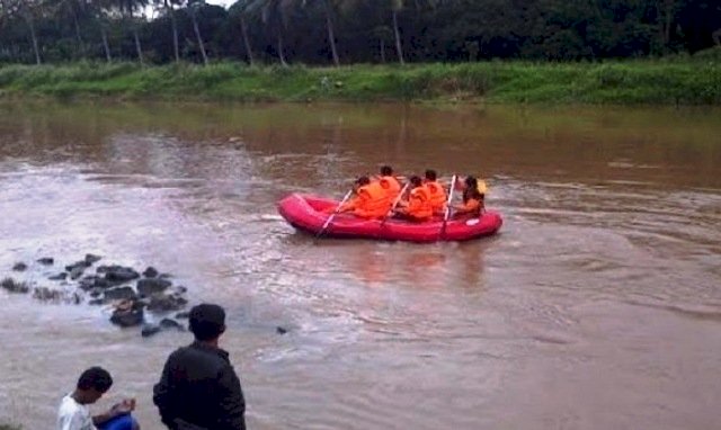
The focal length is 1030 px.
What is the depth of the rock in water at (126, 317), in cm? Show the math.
Edges: (109, 319), (144, 317)
True size: about 36.3 cm
Size in pixels = sqrt((144 - 109)^2 + (319 - 317)^2) = 35 px
Depth = focal length * true size / size in pixels = 1030 * 36.3 / 35 = 1068.3 cm
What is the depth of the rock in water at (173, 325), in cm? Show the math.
Edges: (159, 323), (184, 327)
True size: about 26.8 cm
Size in pixels = sqrt((184 - 159)^2 + (327 - 323)^2) = 25 px
Depth = focal length * true size / size in pixels = 1030 * 26.8 / 25 = 1104.2 cm
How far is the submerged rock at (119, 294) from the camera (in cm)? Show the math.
Edges: (103, 294), (135, 292)
True size: about 36.8 cm
Size in pixels = sqrt((135 - 103)^2 + (294 - 292)^2) = 32 px
Depth = focal length * true size / size in pixels = 1030 * 36.8 / 32 = 1184.5 cm
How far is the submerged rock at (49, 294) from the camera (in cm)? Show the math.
Edges: (32, 291), (62, 297)
True size: about 35.3 cm
Size in pixels = sqrt((62 - 32)^2 + (297 - 291)^2) = 31 px
Depth = focal length * true size / size in pixels = 1030 * 35.3 / 31 = 1172.9 cm
